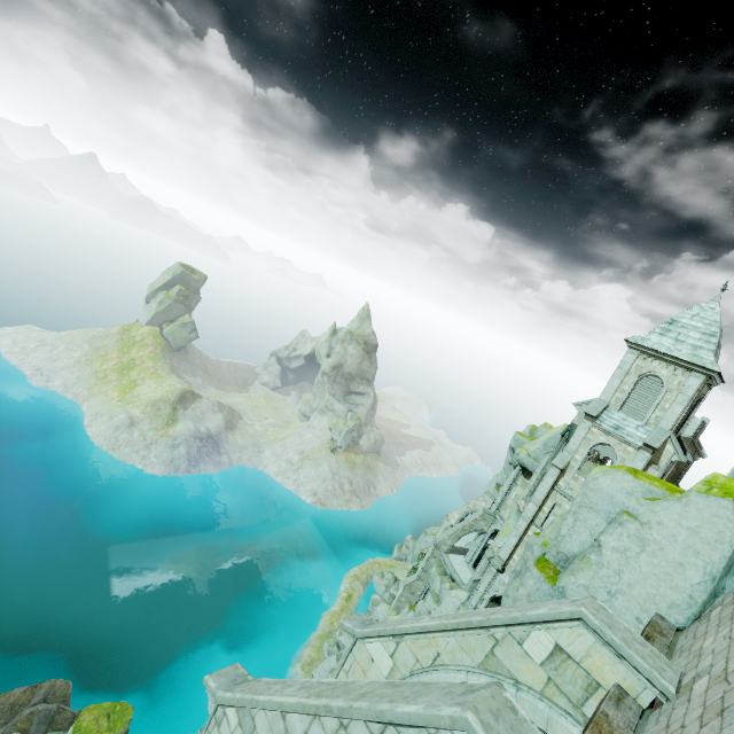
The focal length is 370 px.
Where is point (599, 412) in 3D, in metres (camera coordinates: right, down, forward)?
(17.67, 3.45, 27.92)

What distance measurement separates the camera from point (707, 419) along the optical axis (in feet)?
118

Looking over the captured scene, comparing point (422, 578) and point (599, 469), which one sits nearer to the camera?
point (599, 469)

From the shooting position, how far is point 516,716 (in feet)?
14.8

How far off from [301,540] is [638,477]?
57628 millimetres

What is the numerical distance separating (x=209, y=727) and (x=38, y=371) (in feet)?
262

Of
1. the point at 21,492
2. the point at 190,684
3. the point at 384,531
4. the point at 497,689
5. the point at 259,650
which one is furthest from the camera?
the point at 384,531

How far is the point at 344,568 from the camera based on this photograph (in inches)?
2121

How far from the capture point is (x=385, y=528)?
229 ft

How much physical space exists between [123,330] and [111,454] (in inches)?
1153

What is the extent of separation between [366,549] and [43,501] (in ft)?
151

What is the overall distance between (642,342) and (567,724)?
27638 mm

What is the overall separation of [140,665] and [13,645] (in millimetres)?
11488

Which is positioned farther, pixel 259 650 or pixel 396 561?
pixel 396 561

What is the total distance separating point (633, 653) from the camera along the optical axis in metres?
6.56

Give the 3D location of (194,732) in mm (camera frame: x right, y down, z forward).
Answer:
(-14234, 30124, 30266)

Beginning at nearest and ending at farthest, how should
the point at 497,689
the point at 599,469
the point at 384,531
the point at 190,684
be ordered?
1. the point at 497,689
2. the point at 599,469
3. the point at 190,684
4. the point at 384,531

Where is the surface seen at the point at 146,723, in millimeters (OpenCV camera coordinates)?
(-18178, 29322, 30219)

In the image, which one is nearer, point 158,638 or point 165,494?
point 158,638

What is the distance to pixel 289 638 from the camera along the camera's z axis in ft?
135

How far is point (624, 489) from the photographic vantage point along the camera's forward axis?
11.3 metres

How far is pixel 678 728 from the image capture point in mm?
5176

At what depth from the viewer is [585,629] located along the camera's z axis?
7133 millimetres
